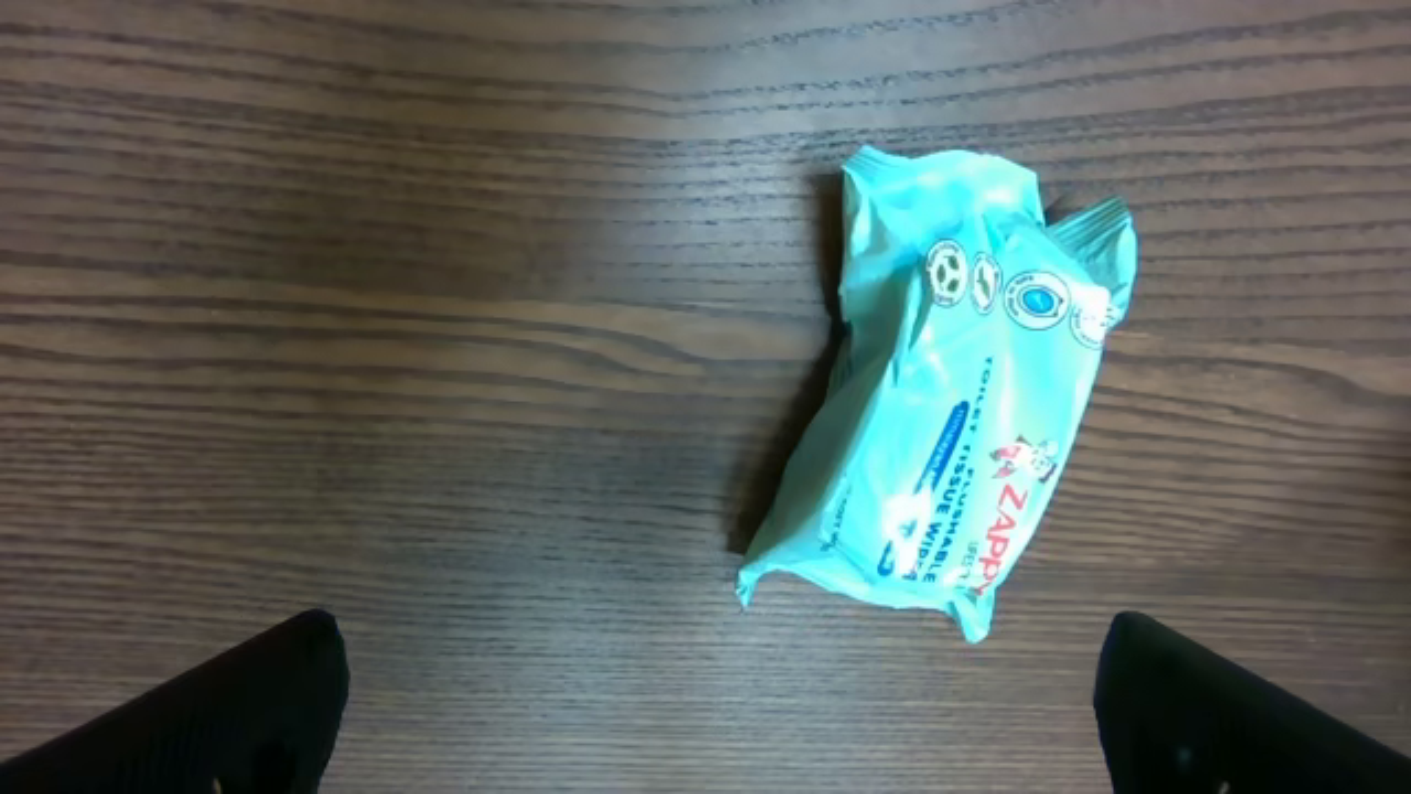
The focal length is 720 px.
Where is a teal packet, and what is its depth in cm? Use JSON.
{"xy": [986, 294], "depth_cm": 15.8}
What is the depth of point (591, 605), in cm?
21.0
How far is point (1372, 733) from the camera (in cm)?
25.5
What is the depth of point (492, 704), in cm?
21.8
